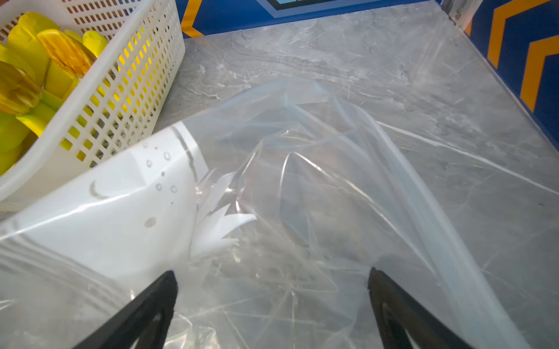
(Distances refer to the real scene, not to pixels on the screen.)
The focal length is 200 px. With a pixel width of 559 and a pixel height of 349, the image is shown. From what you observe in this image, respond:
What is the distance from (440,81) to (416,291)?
23.2 centimetres

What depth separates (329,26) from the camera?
331mm

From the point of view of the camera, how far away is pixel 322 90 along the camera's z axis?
0.259 meters

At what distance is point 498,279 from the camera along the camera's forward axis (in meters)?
0.145

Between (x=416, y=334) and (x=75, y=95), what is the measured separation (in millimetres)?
234

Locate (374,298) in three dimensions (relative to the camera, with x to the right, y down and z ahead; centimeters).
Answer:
(4.8, 5.6, 9.2)

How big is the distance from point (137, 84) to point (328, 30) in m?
0.295

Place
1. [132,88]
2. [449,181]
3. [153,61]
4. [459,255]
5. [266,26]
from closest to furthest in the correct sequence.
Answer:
[459,255], [449,181], [132,88], [153,61], [266,26]

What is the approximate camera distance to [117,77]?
18.6 centimetres

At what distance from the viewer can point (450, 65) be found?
25.2 cm

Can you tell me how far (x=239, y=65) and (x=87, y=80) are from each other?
0.203 metres

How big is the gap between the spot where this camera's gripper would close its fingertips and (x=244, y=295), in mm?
85

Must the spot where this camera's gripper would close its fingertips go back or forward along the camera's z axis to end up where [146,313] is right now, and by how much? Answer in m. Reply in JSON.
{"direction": "back", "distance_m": 0.021}

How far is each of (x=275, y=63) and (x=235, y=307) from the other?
29.6 centimetres

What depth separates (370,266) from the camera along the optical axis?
6.31 inches

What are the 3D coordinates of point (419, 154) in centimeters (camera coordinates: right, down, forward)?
(14.9, -1.5, 20.0)

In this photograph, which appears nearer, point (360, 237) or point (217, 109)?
point (360, 237)

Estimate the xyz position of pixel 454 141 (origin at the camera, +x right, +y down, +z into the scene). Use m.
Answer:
(0.187, -0.027, 0.201)

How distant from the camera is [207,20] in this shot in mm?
375

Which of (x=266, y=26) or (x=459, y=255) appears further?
(x=266, y=26)

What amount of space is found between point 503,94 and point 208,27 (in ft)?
1.502

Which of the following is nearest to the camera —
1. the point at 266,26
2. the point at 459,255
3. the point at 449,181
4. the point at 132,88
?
the point at 459,255

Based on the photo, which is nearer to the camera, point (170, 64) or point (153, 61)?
point (153, 61)

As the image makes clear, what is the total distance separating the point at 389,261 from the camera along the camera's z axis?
160mm

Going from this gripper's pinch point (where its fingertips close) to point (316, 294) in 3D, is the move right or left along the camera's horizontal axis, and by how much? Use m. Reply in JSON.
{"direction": "right", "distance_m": 0.034}

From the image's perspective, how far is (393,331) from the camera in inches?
3.17

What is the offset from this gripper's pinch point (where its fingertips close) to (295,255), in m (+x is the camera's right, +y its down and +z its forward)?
(0.019, 0.019, 0.076)
